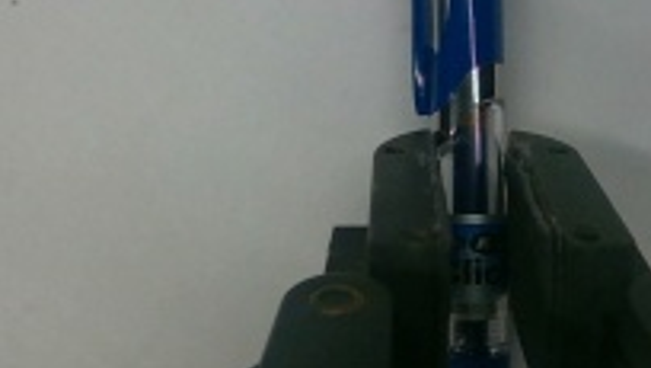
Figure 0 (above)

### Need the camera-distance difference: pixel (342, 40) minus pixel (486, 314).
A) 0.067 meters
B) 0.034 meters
B) 0.034 meters

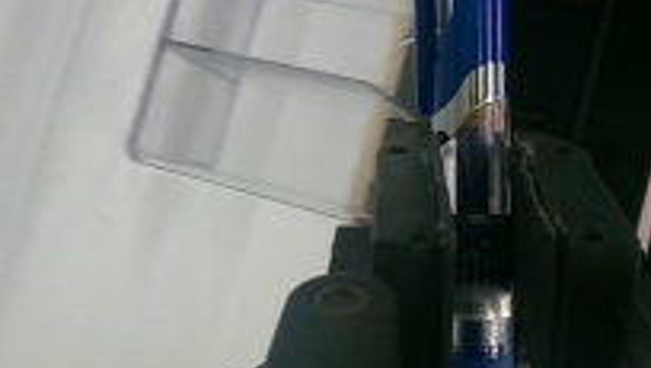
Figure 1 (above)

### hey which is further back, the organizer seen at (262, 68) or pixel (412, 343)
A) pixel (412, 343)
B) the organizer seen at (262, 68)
B) the organizer seen at (262, 68)

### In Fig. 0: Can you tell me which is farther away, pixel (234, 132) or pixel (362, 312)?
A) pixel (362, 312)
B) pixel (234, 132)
B) pixel (234, 132)

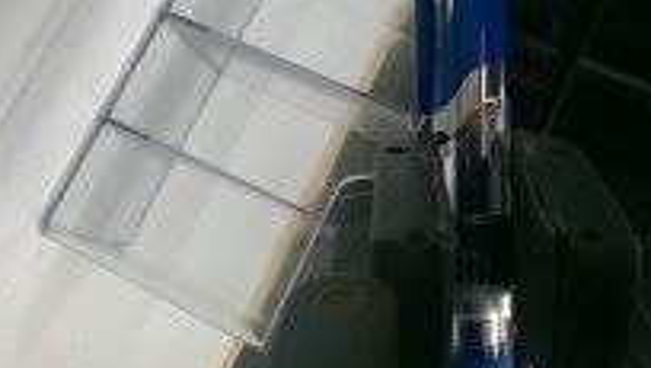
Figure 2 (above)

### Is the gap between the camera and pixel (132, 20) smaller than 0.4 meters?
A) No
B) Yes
B) Yes

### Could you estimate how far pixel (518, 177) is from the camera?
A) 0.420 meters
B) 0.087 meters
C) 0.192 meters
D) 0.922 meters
B) 0.087 meters

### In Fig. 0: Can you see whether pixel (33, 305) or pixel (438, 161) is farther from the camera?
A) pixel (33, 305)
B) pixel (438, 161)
A) pixel (33, 305)

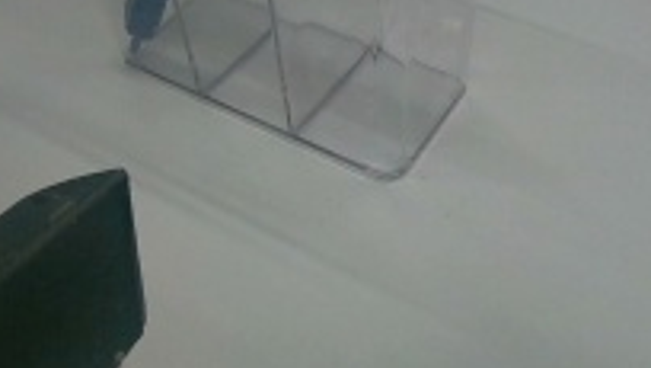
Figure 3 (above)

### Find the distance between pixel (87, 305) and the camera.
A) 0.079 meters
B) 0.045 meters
A) 0.079 meters

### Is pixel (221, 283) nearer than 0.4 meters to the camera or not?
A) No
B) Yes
B) Yes

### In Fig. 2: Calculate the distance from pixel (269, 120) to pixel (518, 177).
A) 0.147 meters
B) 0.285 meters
A) 0.147 meters

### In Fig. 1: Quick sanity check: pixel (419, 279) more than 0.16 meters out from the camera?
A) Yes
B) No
B) No

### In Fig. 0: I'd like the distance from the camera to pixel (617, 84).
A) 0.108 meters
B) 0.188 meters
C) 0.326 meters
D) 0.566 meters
A) 0.108 meters

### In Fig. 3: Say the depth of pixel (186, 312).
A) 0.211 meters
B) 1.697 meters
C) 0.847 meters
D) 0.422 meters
A) 0.211 meters

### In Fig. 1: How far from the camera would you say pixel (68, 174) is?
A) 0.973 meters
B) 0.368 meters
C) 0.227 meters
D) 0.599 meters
C) 0.227 meters

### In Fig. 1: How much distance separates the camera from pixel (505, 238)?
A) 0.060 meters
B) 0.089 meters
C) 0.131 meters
B) 0.089 meters

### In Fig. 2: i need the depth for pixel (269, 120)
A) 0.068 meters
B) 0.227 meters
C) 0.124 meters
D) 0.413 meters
B) 0.227 meters

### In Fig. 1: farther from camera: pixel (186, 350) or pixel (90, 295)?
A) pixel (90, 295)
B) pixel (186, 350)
B) pixel (186, 350)

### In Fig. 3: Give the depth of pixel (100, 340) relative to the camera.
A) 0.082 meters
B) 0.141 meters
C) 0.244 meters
A) 0.082 meters

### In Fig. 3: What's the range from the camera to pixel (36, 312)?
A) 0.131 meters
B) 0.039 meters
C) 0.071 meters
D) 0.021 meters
C) 0.071 meters

